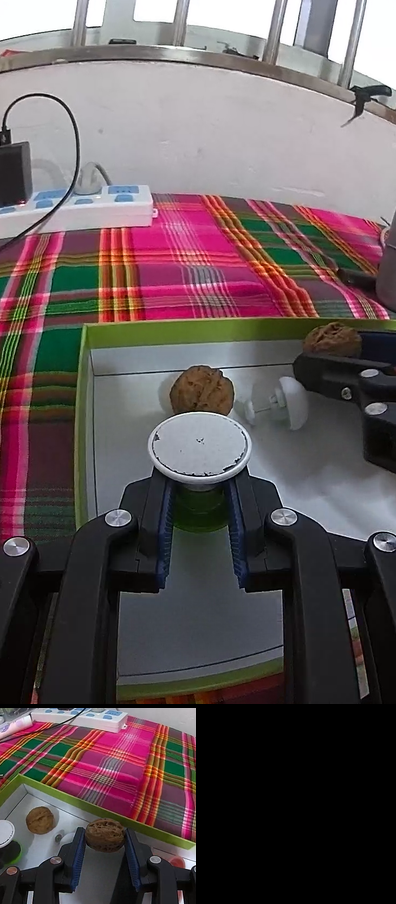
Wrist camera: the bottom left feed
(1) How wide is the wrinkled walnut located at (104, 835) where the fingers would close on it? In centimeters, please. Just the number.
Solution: 2.9
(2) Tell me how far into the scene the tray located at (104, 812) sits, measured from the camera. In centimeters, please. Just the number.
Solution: 12.9
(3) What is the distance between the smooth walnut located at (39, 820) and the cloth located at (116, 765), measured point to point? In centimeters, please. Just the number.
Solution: 13.6
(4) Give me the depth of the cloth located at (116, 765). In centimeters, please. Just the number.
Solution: 21.7
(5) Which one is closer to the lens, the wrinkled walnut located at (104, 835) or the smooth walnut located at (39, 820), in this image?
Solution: wrinkled walnut
